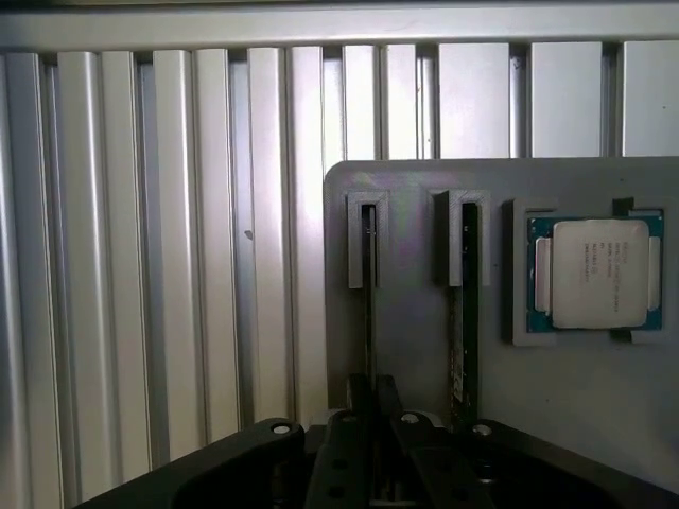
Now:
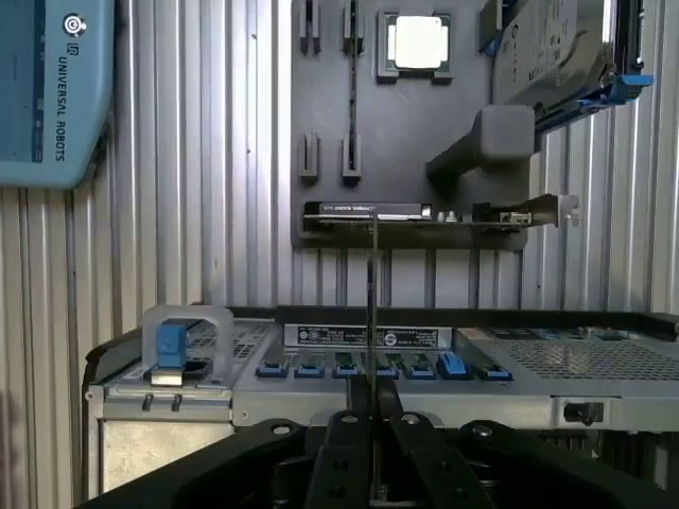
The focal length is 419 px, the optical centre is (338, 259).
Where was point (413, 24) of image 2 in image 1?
[588, 238]
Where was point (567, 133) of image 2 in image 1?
out of view
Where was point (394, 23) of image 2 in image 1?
[547, 235]
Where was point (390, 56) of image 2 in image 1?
[540, 305]
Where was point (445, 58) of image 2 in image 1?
[654, 305]
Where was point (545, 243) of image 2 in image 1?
out of view
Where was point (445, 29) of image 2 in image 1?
[653, 242]
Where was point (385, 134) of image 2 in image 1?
hidden
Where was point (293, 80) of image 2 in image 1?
[331, 339]
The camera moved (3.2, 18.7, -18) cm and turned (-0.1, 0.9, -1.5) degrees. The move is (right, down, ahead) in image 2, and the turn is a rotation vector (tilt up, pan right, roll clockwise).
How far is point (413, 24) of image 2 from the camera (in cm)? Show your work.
Same point in image 1: (588, 238)
Lens distortion: small
With the camera's turn undone = (588, 238) rotated by (0.1, -0.9, 1.5) degrees = (580, 244)
Shift in y = 244 - 24 = 220 px
Pixels from centre = 244 - 259 = -15 px
Depth = (focal length * move down - pixels from centre * move ahead) / shift = (419 * 18.7 - (-15) * (-18)) / 220 = (7835.3 - 270) / 220 = 7565.3 / 220 = 34.4 cm
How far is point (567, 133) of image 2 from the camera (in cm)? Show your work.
Same point in image 1: out of view, so can't triangulate
Depth: about 37.1 cm
